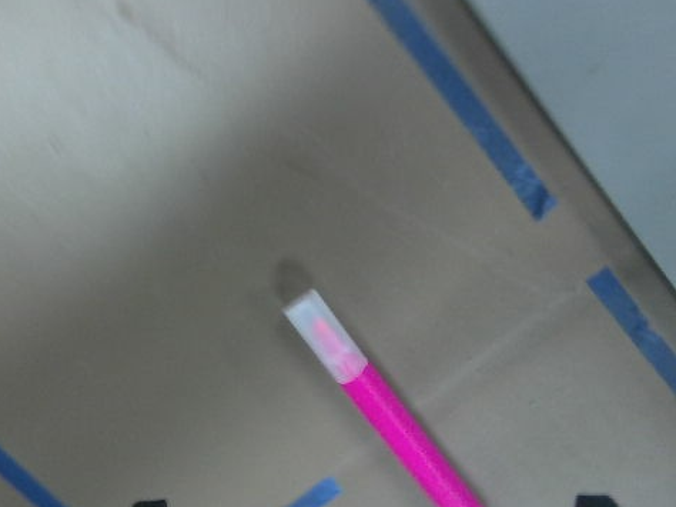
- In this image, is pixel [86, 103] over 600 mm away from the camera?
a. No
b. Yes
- a
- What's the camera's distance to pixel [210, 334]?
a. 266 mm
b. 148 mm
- a
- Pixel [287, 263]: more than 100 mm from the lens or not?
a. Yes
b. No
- a
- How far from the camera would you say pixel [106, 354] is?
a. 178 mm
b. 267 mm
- b
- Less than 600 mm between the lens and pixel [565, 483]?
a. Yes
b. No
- a
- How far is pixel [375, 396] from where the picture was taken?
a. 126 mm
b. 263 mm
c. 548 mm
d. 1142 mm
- b
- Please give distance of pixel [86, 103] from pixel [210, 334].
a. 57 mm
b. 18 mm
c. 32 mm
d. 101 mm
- d
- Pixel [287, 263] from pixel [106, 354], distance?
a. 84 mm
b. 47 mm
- a
